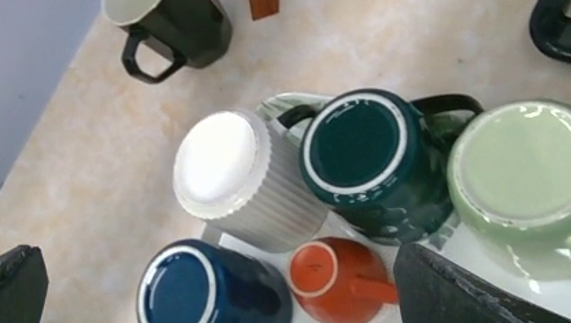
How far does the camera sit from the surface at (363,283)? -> Maybe 392 millimetres.
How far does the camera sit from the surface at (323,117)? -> Maybe 396 millimetres.
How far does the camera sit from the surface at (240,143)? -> Maybe 410 millimetres.
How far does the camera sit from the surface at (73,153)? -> Maybe 651 millimetres.
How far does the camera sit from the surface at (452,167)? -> Maybe 339 millimetres.
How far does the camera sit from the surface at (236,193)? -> Maybe 398 millimetres.
